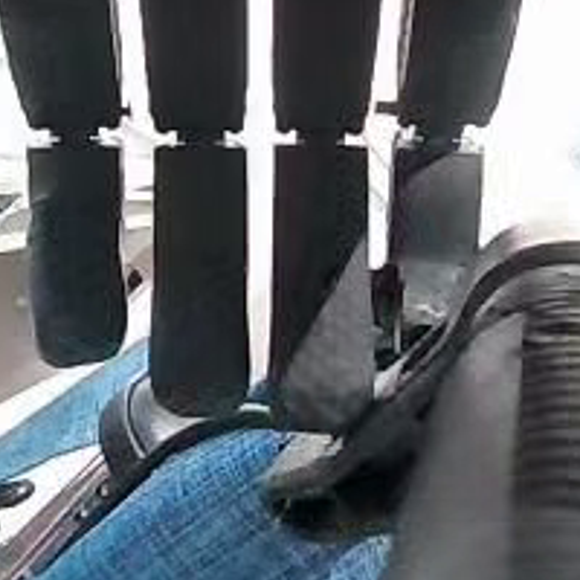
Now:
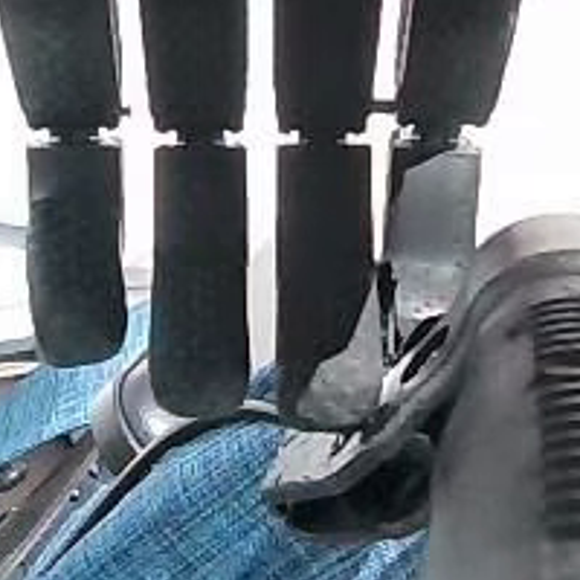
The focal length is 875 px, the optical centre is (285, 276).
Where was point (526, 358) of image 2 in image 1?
on the gripper
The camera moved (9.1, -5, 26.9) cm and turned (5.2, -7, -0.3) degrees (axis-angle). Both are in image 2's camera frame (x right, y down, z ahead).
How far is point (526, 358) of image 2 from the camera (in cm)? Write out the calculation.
In image 1: it moves with the camera, so can't triangulate
Depth by eye ~ 7.8 cm
